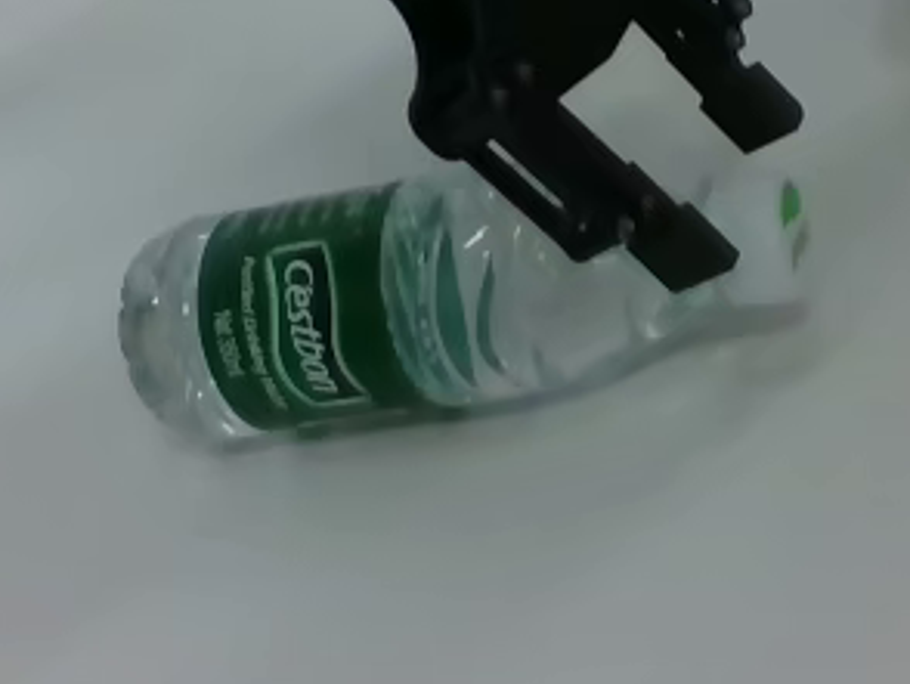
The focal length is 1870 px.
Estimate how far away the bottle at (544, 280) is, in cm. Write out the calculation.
Actual size ~ 17.8 cm
Endpoints: (118, 338), (805, 245)
Apparent size = sqrt((805 - 118)**2 + (338 - 245)**2) = 693 px
Depth = focal length * actual size / apparent size = 1870 * 17.8 / 693 = 48.0 cm
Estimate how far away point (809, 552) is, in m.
0.400
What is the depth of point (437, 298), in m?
0.450
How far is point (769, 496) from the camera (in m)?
0.418
